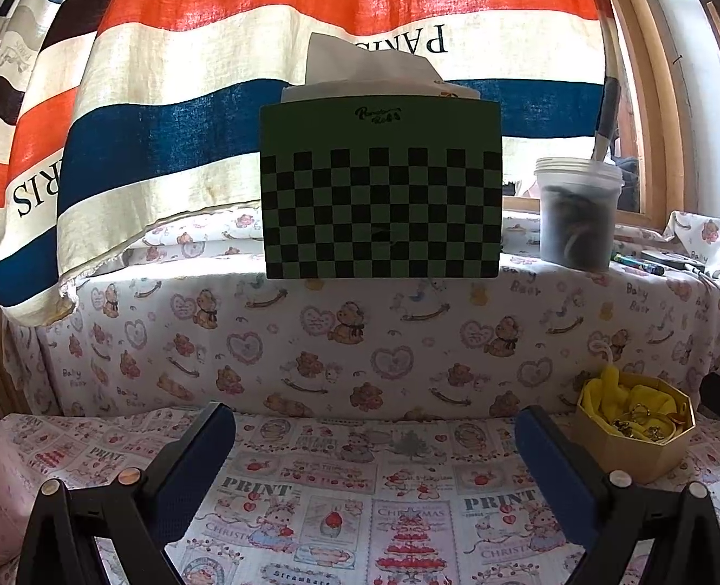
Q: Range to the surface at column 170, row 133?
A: Maybe 0.223 m.
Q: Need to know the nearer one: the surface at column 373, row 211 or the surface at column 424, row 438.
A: Pretty sure it's the surface at column 373, row 211.
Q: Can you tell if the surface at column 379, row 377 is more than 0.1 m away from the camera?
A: Yes.
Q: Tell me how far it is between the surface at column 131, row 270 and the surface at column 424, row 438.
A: Estimated: 0.363 m.
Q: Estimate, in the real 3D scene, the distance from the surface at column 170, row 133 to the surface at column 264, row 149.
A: About 0.097 m, straight-line.
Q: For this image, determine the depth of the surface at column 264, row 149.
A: Somewhere near 0.214 m.
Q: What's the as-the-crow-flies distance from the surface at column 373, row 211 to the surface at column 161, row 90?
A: 0.210 m
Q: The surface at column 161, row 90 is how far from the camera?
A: The camera is 0.203 m from the surface at column 161, row 90.
